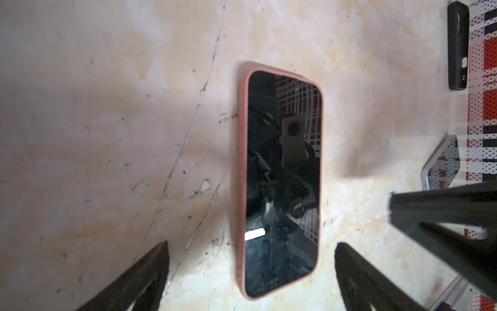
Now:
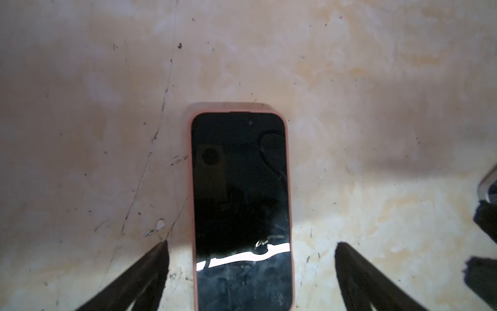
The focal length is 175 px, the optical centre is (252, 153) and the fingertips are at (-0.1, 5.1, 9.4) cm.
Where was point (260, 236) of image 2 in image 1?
[297, 200]
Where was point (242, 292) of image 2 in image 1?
[281, 252]
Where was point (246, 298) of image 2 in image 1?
[284, 258]
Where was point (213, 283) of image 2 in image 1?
[259, 244]
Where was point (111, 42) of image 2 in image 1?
out of view
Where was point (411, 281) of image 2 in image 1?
[384, 241]
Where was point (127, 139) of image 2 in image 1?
[174, 85]
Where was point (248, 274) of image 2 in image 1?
[287, 235]
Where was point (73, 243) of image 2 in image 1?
[104, 203]
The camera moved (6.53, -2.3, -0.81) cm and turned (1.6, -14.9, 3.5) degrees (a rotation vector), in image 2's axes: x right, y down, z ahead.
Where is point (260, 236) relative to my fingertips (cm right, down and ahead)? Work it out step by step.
In image 1: (297, 200)
Lens distortion: small
With the camera's turn undone = (297, 200) rotated by (-1.6, 14.9, -3.5) degrees = (354, 206)
Shift in x = 354 - 260 = 94 px
Pixels from centre = 354 - 252 = 102 px
Depth = (focal length * move right - pixels from centre * move ahead) / shift = (175 * 6.53 - 102 * (-0.81)) / 94 = (1142.75 - (-82.62)) / 94 = 1225.37 / 94 = 13.0 cm
Right of the camera ≈ 0.6 cm
Down from the camera ≈ 5.7 cm
From the fingertips = (right, down, depth) - fingertips = (0.6, 5.7, 13.0) - (-0.1, 5.1, 9.4) = (0.7, 0.6, 3.6) cm
Between the fingers? no
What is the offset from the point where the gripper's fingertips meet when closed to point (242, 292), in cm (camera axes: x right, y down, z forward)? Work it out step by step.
In image 1: (281, 252)
Lens distortion: small
With the camera's turn undone = (281, 252) rotated by (-1.6, 14.9, -3.5) degrees = (339, 264)
Shift in x = 339 - 242 = 97 px
Pixels from centre = 339 - 252 = 87 px
Depth = (focal length * move right - pixels from centre * move ahead) / shift = (175 * 6.53 - 87 * (-0.81)) / 97 = (1142.75 - (-70.47)) / 97 = 1213.22 / 97 = 12.5 cm
Right of the camera ≈ -0.7 cm
Down from the camera ≈ 9.3 cm
From the fingertips = (right, down, depth) - fingertips = (-0.7, 9.3, 12.5) - (-0.1, 5.1, 9.4) = (-0.6, 4.2, 3.1) cm
Between the fingers? no
